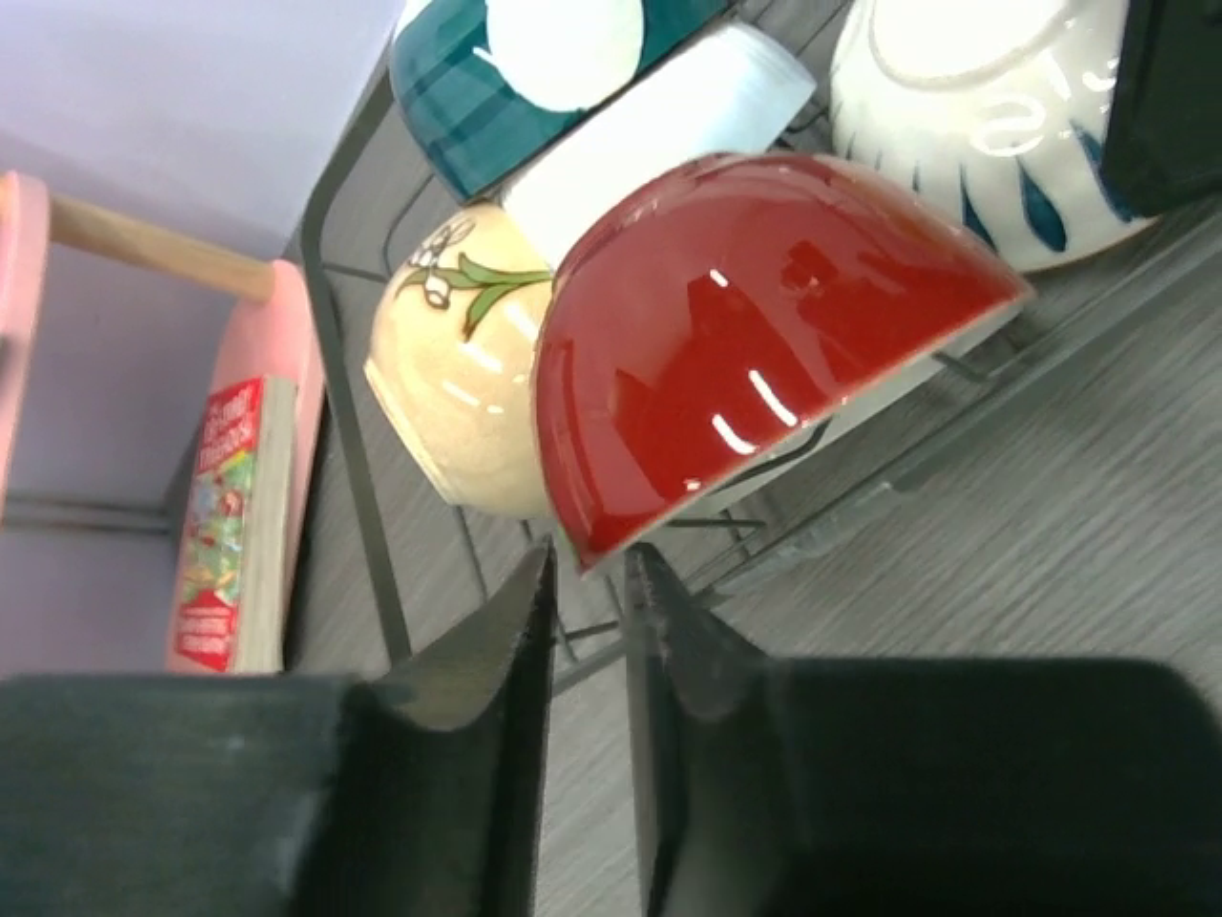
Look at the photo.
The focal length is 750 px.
<question>I want to know how far the red bowl at x=749, y=291 is from the camera.</question>
<answer>around 13.0 cm</answer>
<question>I'm curious how wide the red bowl at x=749, y=291 is.</question>
<answer>around 8.4 cm</answer>
<question>depth from camera for the dish rack at x=795, y=520</question>
<answer>around 27.4 cm</answer>
